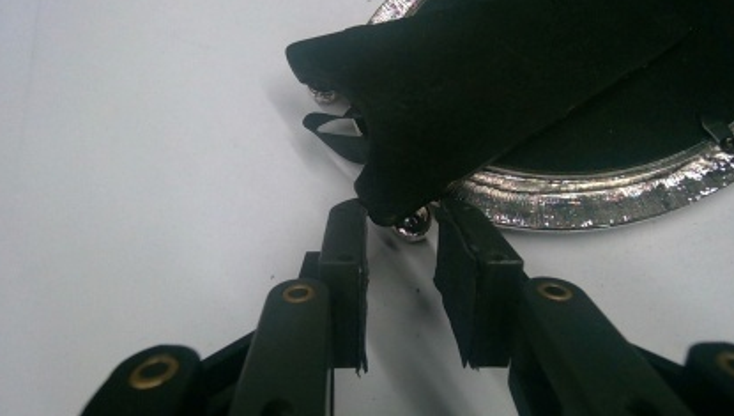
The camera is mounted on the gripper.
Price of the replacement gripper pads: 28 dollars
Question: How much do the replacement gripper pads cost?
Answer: 28 dollars

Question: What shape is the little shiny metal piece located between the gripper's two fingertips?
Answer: Round, like a ball

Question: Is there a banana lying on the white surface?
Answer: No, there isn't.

Question: At what distance from the camera does the spot at 412,69 appear? Round it.
Answer: 0.11 m

Question: How far away from the viewer does the spot at 453,20 sit? Round it.
Answer: 0.12 m

Question: For this image, determine the depth of the black cloth at 490,92. Round it.
Answer: 0.11 m

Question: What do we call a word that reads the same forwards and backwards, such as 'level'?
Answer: It is called a palindrome.

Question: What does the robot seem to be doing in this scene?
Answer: It seems to be reaching to grip the dark item that has a small shiny ball at its edge.

Question: From this vantage point, how far off is the spot at 386,278? Round it.
Answer: 0.11 m

